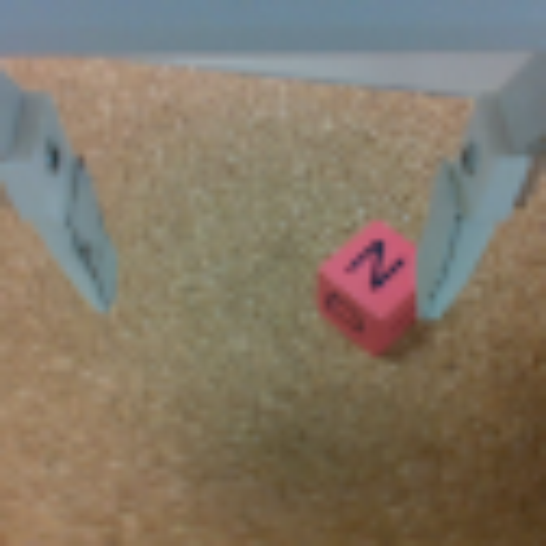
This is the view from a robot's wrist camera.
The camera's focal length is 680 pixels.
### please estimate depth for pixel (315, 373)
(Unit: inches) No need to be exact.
11 in.

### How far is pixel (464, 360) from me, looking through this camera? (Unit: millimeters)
283 mm.

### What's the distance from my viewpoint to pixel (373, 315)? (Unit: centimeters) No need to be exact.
26 cm.

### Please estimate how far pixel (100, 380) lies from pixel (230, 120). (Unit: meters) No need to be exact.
0.16 m.

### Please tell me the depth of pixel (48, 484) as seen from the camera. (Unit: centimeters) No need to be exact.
26 cm.

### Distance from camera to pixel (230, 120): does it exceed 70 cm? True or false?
False.

